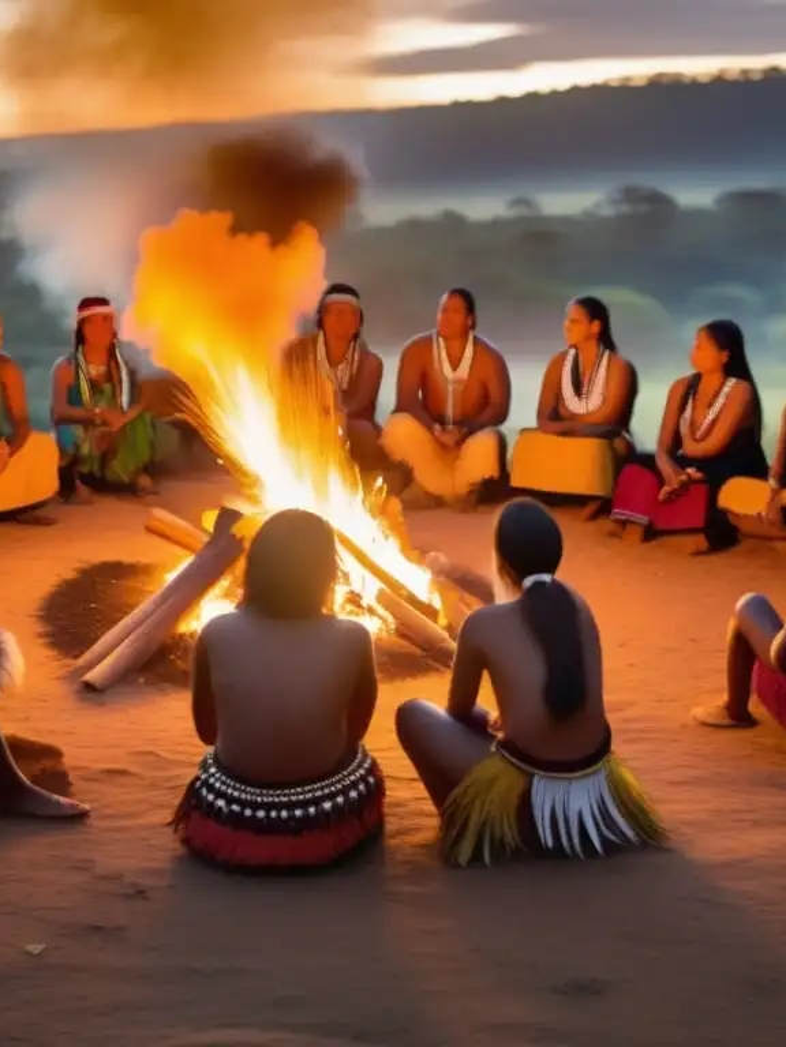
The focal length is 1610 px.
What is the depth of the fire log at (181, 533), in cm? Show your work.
Opposite edges: (147, 513), (206, 542)
Real size ≈ 30.7 cm
Apparent size = √((206 - 147)² + (542 - 513)²) = 66 px
Distance from the camera = focal length × real size / apparent size = 1610 × 30.7 / 66 = 748.9 cm
